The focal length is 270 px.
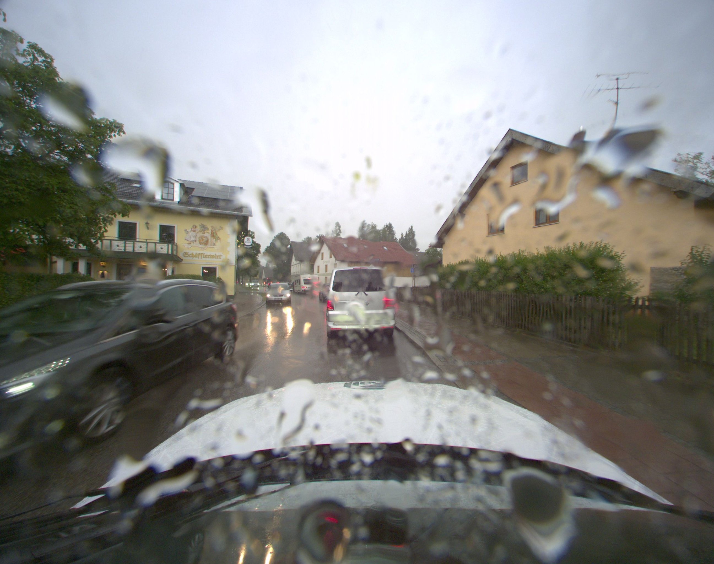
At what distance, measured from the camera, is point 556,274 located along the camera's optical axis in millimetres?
5978

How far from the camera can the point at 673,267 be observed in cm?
718

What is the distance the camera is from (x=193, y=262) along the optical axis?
20.2m

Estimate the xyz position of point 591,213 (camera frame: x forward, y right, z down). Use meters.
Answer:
(10.14, 8.71, -2.52)

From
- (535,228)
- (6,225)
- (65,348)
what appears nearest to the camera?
(65,348)

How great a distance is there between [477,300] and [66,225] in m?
12.7

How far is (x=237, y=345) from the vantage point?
19.6 ft

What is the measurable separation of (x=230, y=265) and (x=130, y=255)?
6.08 m

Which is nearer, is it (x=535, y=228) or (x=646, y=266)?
(x=646, y=266)

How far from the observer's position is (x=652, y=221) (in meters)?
8.61

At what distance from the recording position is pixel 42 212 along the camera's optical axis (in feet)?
27.3

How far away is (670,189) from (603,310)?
6.05m

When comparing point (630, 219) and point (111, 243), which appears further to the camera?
point (111, 243)

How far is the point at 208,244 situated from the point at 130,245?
4.64 metres

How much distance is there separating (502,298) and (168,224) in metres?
22.2

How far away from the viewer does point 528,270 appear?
696cm

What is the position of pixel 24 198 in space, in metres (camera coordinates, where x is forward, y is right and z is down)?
(6.43, -8.11, -1.94)

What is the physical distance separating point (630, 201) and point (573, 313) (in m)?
6.75

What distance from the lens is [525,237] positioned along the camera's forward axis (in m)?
12.5

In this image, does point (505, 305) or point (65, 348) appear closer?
point (65, 348)

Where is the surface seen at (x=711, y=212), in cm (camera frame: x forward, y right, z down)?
(838, 1096, -210)

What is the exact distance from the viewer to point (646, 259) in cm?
874

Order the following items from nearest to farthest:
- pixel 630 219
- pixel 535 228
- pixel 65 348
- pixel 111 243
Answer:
pixel 65 348
pixel 630 219
pixel 535 228
pixel 111 243
